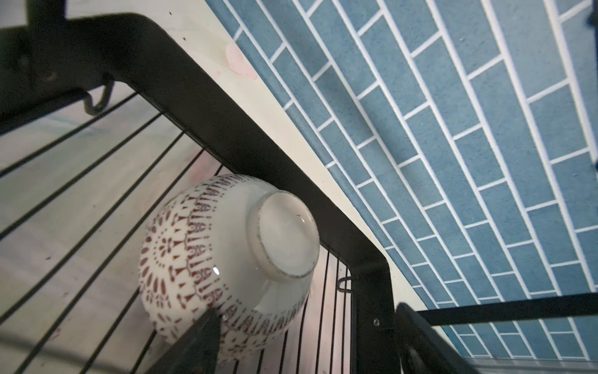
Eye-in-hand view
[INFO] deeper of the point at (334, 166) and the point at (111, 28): point at (334, 166)
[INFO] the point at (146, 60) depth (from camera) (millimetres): 156
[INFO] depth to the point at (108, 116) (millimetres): 149
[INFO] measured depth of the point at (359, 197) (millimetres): 414
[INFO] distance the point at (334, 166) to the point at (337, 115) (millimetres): 88
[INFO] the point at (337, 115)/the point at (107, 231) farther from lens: point at (337, 115)
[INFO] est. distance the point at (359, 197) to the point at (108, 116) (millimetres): 367
